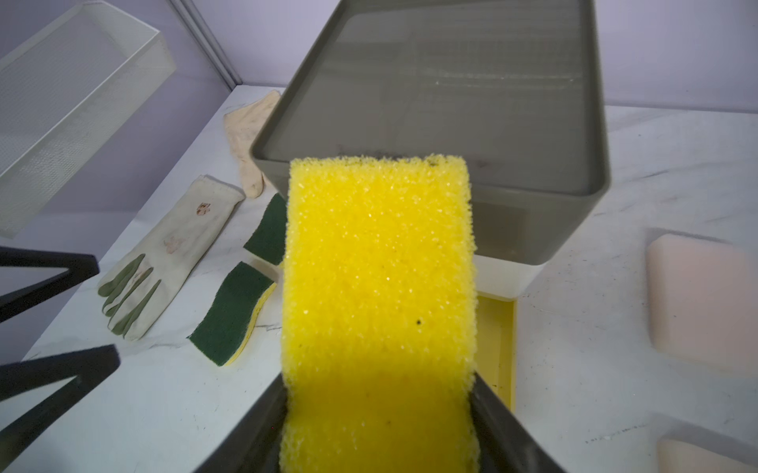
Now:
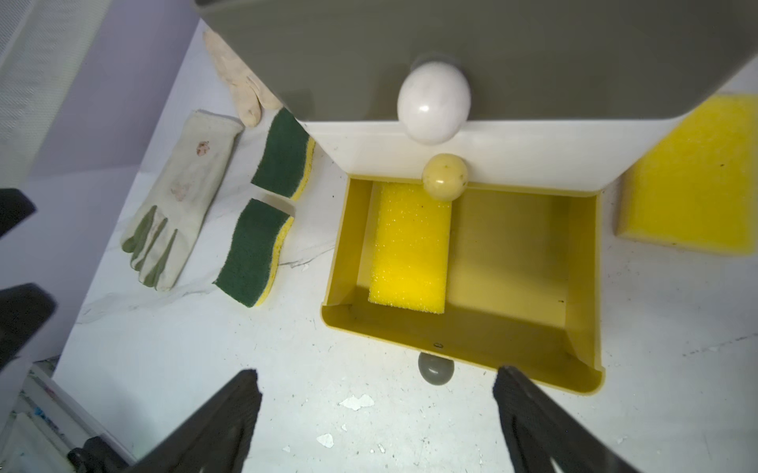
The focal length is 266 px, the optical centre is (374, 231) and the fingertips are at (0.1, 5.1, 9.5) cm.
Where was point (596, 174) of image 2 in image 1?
[509, 287]
